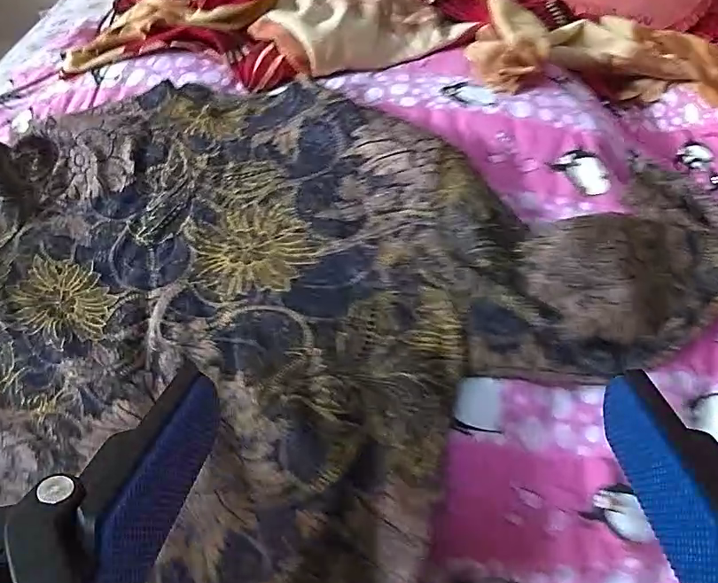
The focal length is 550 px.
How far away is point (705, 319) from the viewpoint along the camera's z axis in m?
0.318

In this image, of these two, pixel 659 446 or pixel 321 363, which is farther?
pixel 321 363

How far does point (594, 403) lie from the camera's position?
330 mm

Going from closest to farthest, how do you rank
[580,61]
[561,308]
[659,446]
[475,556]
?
[659,446]
[475,556]
[561,308]
[580,61]

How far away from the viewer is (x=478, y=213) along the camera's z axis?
368 millimetres

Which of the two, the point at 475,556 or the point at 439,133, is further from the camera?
the point at 439,133

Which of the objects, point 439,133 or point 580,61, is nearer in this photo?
point 439,133

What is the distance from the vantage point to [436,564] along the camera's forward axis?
27.3 centimetres

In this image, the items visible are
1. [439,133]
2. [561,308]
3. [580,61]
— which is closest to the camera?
[561,308]

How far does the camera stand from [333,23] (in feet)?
1.551

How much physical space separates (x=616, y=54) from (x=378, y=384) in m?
0.445

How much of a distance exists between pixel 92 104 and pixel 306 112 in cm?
24.2

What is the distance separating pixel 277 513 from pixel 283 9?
1.553 feet

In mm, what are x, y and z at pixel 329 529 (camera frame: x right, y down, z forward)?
(-18, 132, 282)

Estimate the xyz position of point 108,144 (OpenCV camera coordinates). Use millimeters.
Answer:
(-221, -121, 430)

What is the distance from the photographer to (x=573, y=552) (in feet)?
0.917

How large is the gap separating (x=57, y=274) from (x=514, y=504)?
38.3cm

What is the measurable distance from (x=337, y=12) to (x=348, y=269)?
10.89 inches

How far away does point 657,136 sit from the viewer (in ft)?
1.707

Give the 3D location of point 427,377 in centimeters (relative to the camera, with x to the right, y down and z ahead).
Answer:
(4.1, 5.3, 32.8)

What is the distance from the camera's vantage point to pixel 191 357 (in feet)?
1.180

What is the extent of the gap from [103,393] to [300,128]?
24.9 cm

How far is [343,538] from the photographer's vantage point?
0.919 ft
